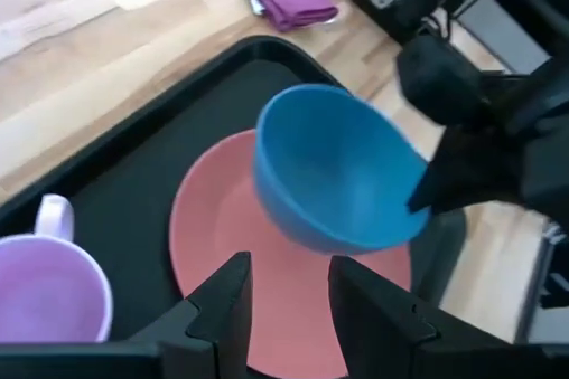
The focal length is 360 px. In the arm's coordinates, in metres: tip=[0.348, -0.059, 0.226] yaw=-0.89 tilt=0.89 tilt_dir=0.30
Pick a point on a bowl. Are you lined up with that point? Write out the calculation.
Bowl: at (336, 168)
Going straight down, the gripper lands at: (158, 339)
Offset right in the image ~ 0.122 m
Offset up in the image ~ 0.141 m
Image right, in the arm's axes = (cos(yaw), sin(yaw)) = (cos(-0.89), sin(-0.89)) = (0.629, -0.777)
Image up, in the arm's axes = (-sin(yaw), cos(yaw)) = (0.777, 0.629)
Move = offset right * image right + offset up * image up = 0.122 * (0.629, -0.777) + 0.141 * (0.777, 0.629) = (0.186, -0.006) m
New position = tip + move = (0.348, -0.059) + (0.186, -0.006) = (0.534, -0.065) m
Distance to move = sqrt(0.186**2 + (-0.006)**2) = 0.186 m
Lined up (within 0.02 m)? 0.186 >= 0.02, so no
